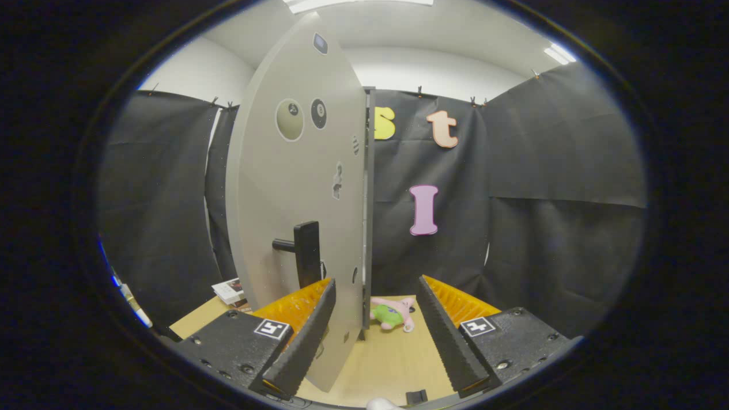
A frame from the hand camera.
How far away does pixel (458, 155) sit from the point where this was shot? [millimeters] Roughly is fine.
909 mm
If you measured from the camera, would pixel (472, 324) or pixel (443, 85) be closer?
pixel (472, 324)
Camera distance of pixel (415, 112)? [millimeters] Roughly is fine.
936 mm
